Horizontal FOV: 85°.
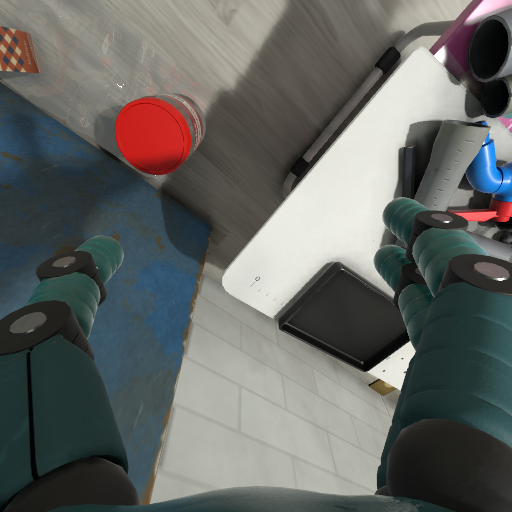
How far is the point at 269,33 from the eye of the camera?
393 mm

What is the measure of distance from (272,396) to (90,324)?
0.468 meters

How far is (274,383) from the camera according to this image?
1.707 feet

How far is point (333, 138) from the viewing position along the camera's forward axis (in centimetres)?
46.7

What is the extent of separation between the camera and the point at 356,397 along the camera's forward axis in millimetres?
716

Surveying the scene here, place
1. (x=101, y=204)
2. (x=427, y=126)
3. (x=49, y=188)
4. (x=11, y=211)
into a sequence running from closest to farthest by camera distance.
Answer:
(x=427, y=126) → (x=11, y=211) → (x=49, y=188) → (x=101, y=204)

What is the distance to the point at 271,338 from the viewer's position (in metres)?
0.617

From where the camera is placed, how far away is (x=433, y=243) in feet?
0.285

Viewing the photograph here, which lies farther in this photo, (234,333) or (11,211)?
(234,333)

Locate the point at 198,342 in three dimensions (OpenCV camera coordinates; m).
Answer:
(-0.093, 0.140, 0.453)

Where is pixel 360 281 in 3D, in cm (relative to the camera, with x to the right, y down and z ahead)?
(9.8, 2.4, 26.3)

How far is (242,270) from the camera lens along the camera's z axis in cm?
26.9

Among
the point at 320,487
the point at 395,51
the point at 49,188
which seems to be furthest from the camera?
the point at 320,487

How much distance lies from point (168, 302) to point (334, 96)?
39.1 cm

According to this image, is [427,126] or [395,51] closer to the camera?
[427,126]

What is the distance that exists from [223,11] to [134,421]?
1.598 ft

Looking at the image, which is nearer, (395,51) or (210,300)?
(395,51)

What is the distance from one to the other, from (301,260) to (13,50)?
0.451 meters

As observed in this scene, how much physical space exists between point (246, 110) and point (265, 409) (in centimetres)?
48.2

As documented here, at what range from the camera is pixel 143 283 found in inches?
12.30

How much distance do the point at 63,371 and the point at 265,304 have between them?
0.238 metres

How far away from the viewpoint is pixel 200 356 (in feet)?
1.431

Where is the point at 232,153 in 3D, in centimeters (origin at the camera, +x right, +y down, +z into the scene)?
(-4.0, -17.4, 47.4)
